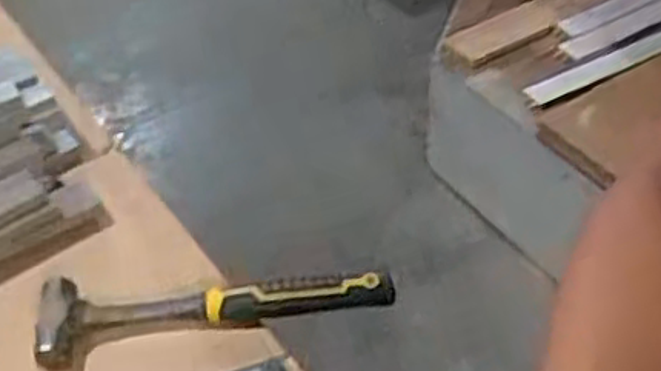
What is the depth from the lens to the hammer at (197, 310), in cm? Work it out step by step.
Edges: (37, 308), (395, 301)
Real size across the view: about 28.2 cm
Apparent size = sqrt((395 - 37)^2 + (308 - 301)^2) = 358 px
Focal length: about 900 px
Distance from the camera = focal length * real size / apparent size = 900 * 28.2 / 358 = 70.9 cm
